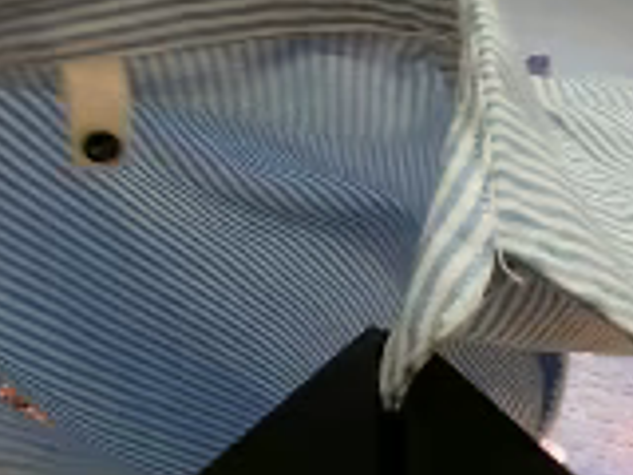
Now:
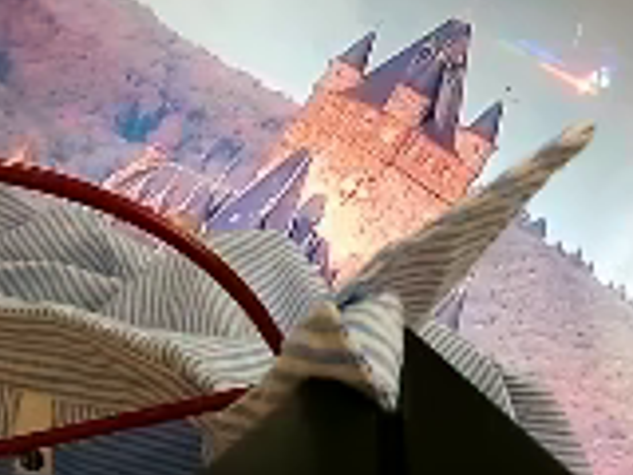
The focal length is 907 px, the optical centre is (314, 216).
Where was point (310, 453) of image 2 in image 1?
on the gripper
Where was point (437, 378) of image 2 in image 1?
on the gripper
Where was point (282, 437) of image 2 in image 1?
on the gripper
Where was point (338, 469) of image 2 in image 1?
on the gripper
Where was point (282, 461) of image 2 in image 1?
on the gripper
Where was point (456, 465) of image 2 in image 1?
on the gripper
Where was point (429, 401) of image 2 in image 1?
on the gripper
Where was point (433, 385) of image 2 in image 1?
on the gripper
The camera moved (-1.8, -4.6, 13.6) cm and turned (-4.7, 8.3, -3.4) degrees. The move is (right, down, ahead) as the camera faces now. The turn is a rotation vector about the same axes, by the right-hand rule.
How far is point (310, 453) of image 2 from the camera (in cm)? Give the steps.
Same point in image 1: it moves with the camera, so can't triangulate
Depth: about 11.4 cm
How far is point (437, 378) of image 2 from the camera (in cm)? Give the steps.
Same point in image 1: it moves with the camera, so can't triangulate
Depth: about 13.9 cm
